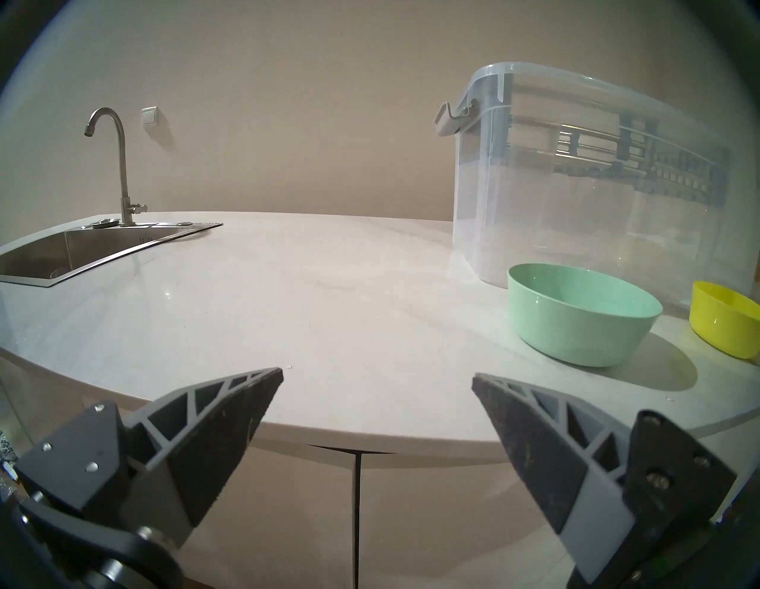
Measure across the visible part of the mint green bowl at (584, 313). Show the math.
Actual span: about 9.6 cm
Opposite edges: (509, 301), (648, 331)
Span in the image = sqrt((648 - 509)^2 + (331 - 301)^2) = 142 px
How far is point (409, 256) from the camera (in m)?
0.46
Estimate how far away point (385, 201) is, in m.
1.15
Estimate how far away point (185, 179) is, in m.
1.12
